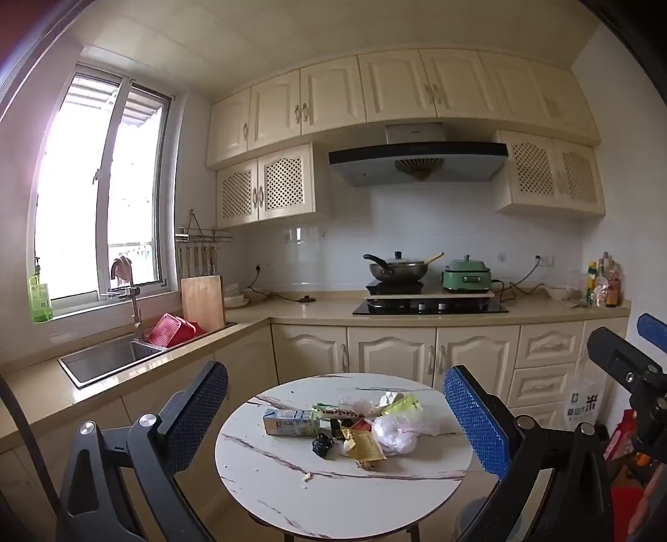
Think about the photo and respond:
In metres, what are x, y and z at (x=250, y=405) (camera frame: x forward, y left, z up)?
(0.621, 0.219, -0.308)

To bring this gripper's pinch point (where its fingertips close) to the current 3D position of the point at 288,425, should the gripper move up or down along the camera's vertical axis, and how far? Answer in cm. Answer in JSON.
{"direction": "down", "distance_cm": 25.8}

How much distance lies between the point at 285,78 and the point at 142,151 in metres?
1.039

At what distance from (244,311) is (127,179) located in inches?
44.46

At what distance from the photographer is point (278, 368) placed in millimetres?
1335

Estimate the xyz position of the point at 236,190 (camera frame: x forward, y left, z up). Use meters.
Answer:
(1.584, 0.650, 0.661)

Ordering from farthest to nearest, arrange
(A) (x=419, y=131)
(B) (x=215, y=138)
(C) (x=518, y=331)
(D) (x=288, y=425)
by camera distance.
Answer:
(B) (x=215, y=138)
(A) (x=419, y=131)
(C) (x=518, y=331)
(D) (x=288, y=425)

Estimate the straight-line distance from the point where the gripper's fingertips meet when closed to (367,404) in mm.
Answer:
489

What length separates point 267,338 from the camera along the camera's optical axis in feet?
4.173

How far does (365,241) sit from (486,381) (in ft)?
3.704

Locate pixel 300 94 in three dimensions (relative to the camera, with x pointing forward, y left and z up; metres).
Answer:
(1.257, 0.198, 1.182)

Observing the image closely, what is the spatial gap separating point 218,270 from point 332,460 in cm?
154.4

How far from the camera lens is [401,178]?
4.825 feet

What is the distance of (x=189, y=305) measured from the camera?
3.873 feet

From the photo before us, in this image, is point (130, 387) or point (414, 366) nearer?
point (130, 387)

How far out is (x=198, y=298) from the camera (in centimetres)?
116.5

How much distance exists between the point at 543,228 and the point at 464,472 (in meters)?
1.716

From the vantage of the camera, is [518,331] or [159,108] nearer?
[518,331]

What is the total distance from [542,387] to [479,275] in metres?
0.685

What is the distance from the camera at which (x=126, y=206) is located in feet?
3.680

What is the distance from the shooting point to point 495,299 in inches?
49.93

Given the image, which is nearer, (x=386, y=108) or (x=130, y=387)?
(x=130, y=387)

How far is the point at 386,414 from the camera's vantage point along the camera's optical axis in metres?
0.484

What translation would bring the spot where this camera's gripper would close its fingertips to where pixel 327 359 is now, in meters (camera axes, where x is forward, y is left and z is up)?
(1.111, 0.029, -0.304)

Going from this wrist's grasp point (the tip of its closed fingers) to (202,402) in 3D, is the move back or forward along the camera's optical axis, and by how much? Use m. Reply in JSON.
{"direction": "back", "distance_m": 0.042}

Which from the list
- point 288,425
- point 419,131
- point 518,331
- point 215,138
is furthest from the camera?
point 215,138

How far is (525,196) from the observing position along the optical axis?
106.2 centimetres
